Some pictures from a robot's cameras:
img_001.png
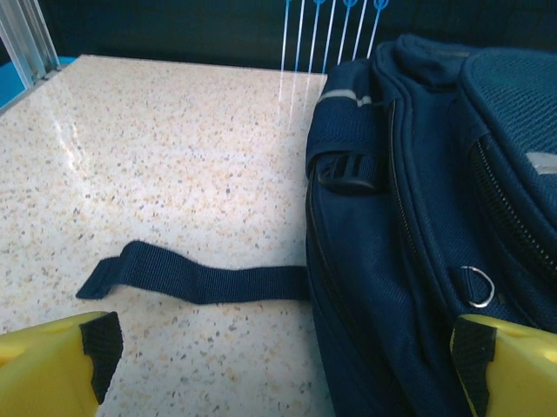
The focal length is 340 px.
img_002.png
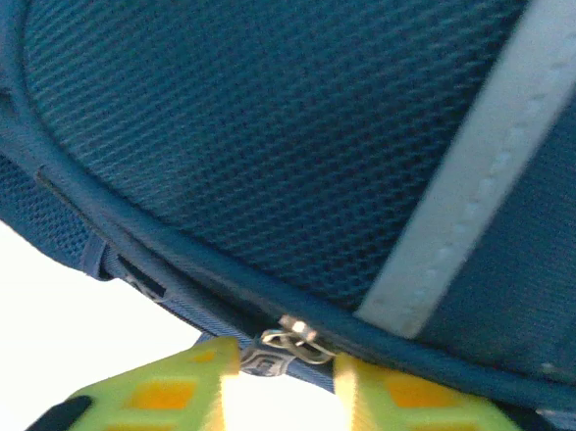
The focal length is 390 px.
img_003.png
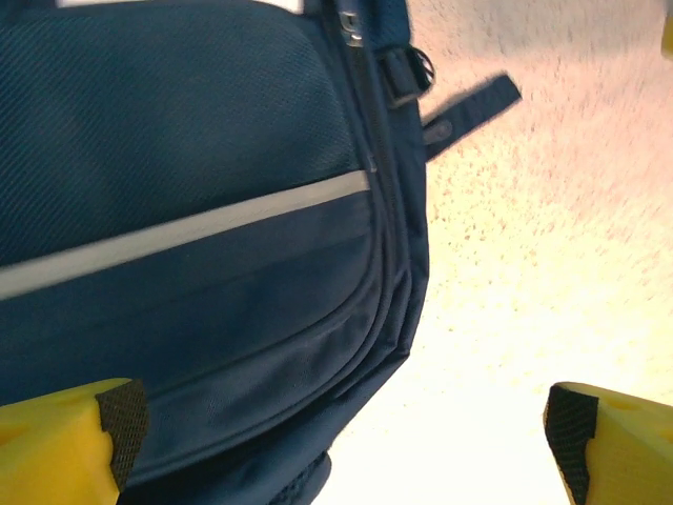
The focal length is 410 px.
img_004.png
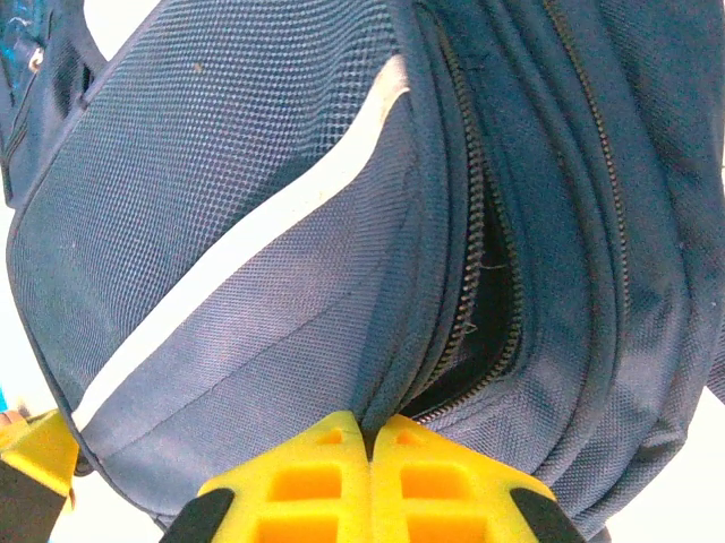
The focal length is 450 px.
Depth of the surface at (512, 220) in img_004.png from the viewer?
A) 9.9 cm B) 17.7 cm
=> A
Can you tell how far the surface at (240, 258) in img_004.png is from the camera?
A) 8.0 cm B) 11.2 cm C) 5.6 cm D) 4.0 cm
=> B
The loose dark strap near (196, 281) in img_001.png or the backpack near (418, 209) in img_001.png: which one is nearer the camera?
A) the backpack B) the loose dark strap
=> A
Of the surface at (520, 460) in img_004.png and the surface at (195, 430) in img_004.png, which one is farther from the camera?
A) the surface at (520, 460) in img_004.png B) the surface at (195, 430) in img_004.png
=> B
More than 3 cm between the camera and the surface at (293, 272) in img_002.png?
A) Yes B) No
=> A
